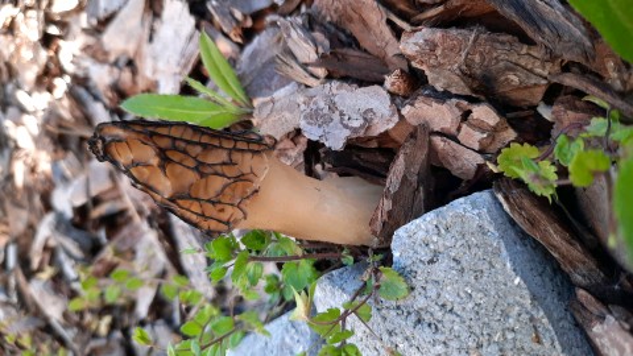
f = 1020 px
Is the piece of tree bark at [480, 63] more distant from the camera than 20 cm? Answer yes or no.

yes

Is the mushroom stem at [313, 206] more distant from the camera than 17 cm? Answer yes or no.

yes

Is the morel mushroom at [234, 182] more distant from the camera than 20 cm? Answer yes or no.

yes

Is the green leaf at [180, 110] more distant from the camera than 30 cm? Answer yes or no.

yes

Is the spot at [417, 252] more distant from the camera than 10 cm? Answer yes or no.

yes

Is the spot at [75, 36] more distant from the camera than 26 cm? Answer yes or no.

yes

